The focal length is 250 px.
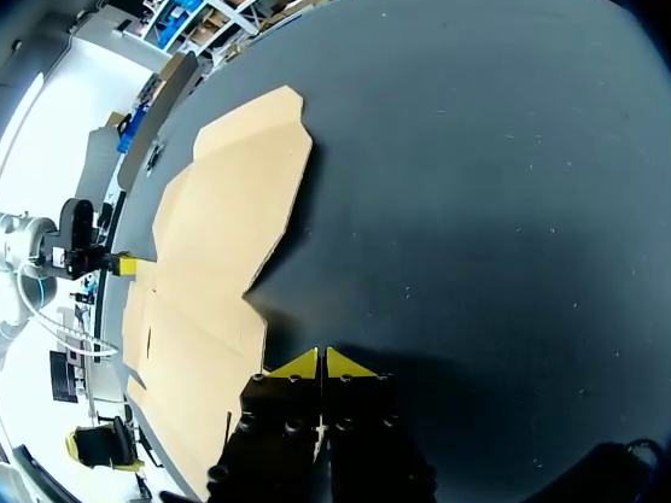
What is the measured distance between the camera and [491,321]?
3.28 inches

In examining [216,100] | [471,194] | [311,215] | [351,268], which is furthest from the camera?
[216,100]

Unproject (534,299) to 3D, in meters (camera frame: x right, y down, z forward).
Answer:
(0.078, 0.018, 0.076)

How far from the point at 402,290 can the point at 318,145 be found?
110 millimetres

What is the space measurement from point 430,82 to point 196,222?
0.763 feet

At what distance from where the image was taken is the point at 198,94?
16.88 inches

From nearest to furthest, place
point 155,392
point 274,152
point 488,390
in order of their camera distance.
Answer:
point 488,390
point 274,152
point 155,392

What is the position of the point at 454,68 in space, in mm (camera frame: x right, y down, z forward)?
(77, -118, 118)

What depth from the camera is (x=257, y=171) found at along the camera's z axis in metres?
0.185

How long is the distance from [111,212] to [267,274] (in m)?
1.492

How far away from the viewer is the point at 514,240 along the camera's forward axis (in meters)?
0.086

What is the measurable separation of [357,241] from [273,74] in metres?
0.247

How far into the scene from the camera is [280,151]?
6.89 inches

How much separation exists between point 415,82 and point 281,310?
164 millimetres

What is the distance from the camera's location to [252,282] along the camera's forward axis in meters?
0.155

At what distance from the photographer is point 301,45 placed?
0.232 metres

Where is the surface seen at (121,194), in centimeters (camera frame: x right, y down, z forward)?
(-114.2, -32.3, 98.2)

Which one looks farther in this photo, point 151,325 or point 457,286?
point 151,325

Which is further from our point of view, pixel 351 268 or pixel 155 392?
pixel 155 392

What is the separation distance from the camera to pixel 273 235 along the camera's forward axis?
0.148m

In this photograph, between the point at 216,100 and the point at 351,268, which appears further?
the point at 216,100

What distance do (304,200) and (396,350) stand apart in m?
0.099

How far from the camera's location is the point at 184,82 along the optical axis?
150.4cm
